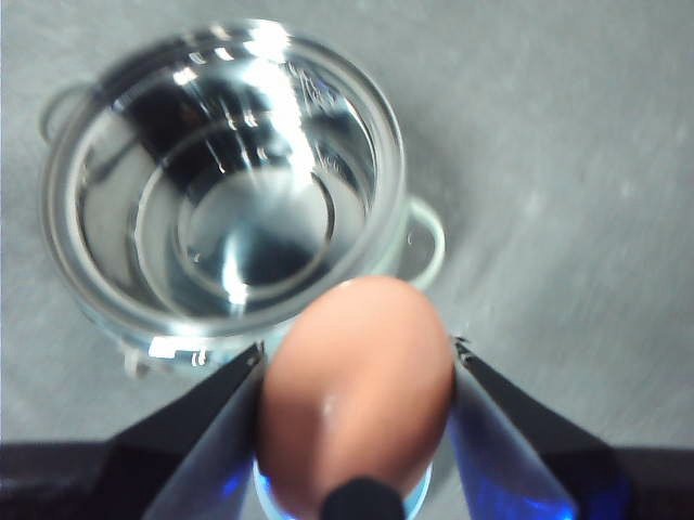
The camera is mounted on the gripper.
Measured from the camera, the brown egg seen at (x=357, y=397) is 10 centimeters away.
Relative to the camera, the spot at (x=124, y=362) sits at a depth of 41 centimeters.
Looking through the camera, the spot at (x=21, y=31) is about 54 centimeters away.
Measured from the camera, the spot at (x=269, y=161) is 44 centimeters away.
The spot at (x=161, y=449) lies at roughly 8 centimeters from the camera.
